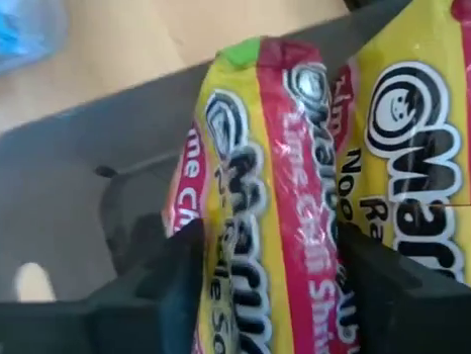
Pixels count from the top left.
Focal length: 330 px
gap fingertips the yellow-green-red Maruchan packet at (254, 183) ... 3.8 centimeters
